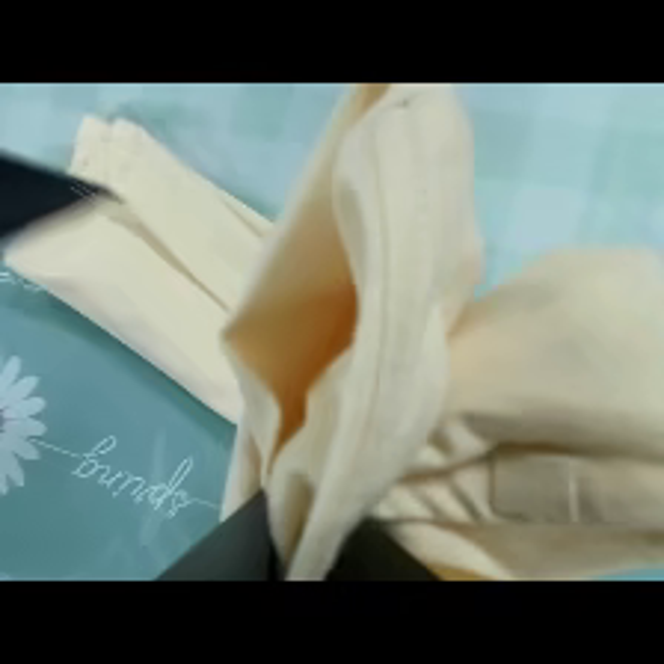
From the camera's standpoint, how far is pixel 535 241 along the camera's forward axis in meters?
0.403

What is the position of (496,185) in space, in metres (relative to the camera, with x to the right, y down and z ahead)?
(0.125, -0.111, 0.409)

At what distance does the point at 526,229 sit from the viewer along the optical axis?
15.94 inches

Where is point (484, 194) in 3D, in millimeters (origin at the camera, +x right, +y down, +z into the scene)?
(119, -106, 410)

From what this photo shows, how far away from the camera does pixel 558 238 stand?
39.9cm

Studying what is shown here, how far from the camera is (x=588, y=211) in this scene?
39.4 centimetres

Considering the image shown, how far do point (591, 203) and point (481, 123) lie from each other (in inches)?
3.15

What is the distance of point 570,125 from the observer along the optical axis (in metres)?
0.394

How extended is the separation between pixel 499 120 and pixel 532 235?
0.072m

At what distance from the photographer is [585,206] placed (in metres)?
0.395

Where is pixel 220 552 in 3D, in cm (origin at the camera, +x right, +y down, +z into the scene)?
(-1.4, 3.9, 14.3)

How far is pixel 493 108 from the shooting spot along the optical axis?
1.333 ft

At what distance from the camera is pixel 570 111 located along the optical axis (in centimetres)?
39.3

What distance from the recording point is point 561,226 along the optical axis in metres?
0.399
